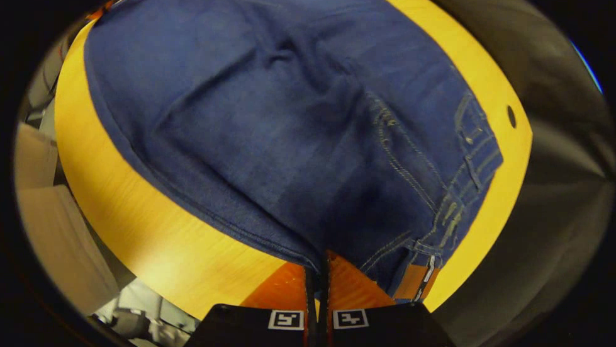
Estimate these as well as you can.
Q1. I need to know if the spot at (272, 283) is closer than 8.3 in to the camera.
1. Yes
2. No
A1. 1

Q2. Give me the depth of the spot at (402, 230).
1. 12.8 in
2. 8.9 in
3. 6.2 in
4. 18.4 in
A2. 3

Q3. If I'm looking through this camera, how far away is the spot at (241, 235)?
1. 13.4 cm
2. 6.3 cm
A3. 1

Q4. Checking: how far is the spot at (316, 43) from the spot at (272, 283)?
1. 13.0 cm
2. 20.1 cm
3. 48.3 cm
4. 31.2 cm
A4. 2

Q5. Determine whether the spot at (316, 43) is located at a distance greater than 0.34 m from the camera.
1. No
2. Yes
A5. 1

